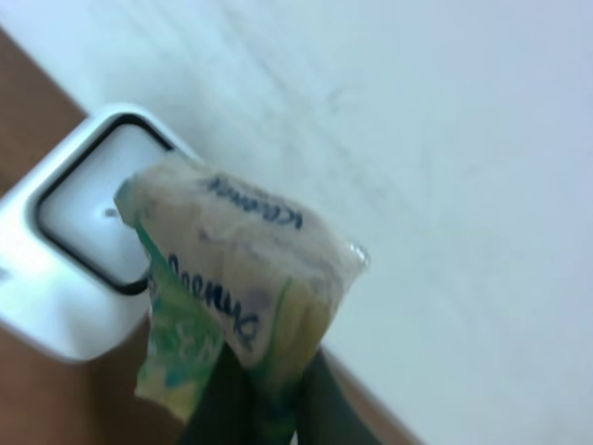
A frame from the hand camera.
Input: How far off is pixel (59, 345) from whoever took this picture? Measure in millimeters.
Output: The depth is 196 millimeters.
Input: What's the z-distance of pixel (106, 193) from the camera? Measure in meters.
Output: That's 0.197 meters.
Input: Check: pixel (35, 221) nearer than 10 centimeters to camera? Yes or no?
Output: no
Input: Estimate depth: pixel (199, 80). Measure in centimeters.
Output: 24.9 centimeters.
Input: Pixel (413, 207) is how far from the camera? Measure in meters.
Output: About 0.271 meters from the camera.
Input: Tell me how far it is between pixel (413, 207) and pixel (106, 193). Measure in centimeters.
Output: Somewhere around 18.8 centimeters.
